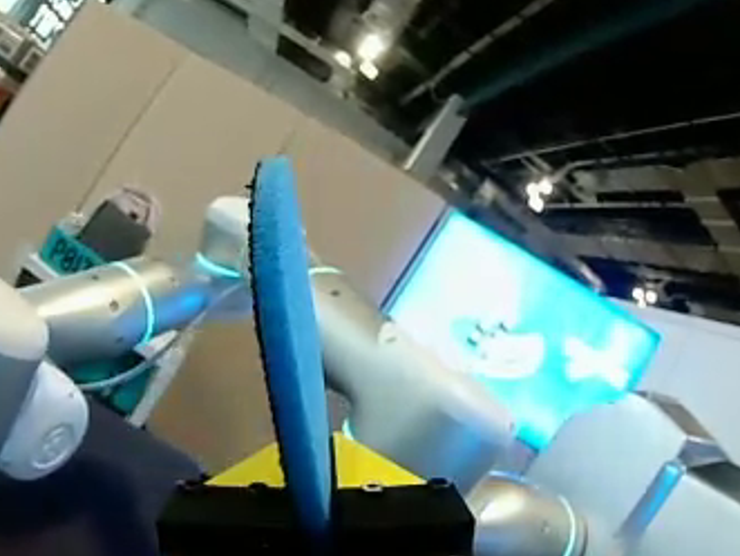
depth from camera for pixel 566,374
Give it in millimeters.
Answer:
Maybe 1723 mm.
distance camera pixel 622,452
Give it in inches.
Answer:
The camera is 17.2 in from pixel 622,452.
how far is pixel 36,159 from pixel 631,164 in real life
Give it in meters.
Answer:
Looks like 6.874 m.
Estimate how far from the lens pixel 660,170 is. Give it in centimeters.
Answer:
It's roughly 562.8 cm from the lens.
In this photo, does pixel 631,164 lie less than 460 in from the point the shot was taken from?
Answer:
Yes.
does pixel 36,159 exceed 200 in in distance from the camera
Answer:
No.
